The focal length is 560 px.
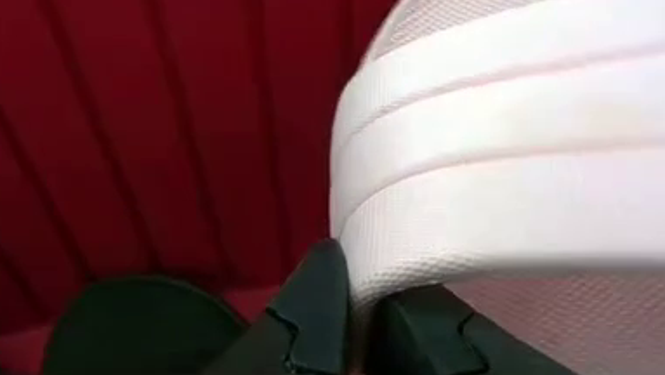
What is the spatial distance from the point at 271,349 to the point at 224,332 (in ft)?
0.647

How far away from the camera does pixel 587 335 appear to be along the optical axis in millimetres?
129

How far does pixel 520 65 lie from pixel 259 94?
12.3 centimetres

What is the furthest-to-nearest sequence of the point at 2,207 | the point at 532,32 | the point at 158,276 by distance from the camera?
the point at 158,276 → the point at 2,207 → the point at 532,32

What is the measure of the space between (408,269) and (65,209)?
0.626 feet

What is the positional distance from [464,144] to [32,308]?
24.8 centimetres

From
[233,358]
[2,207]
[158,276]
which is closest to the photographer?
[233,358]

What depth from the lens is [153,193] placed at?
23.5 cm

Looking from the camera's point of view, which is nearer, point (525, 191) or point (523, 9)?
point (525, 191)

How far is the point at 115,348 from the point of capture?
242mm

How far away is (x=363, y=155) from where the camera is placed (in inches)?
4.39

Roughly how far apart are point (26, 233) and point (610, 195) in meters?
0.228

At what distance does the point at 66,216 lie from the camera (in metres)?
0.232

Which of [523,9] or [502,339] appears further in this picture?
[523,9]

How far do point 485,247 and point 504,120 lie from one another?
2.7 cm

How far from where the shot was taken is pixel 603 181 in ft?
0.301

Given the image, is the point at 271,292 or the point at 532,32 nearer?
the point at 532,32

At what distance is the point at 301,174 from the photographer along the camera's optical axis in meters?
0.247

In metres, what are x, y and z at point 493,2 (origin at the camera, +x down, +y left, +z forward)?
(-0.042, -0.036, 0.128)

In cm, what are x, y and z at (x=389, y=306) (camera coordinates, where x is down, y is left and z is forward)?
(1.6, -0.8, 7.8)

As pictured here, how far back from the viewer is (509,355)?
0.065 m

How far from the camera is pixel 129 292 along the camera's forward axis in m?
0.259

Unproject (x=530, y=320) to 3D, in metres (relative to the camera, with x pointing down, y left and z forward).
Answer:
(0.029, -0.043, 0.128)
